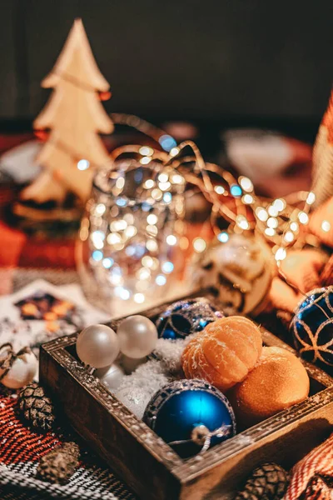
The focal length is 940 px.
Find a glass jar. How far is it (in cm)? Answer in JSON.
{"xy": [131, 236], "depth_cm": 81.8}
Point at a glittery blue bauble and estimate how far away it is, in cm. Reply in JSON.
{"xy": [189, 414], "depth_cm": 59.1}
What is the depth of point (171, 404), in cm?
59.6
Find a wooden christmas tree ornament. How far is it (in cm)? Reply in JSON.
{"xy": [71, 124], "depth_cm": 89.6}
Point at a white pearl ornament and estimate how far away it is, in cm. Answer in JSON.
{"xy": [97, 346], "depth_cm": 64.2}
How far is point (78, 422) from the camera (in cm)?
64.6
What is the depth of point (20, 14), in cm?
105.9
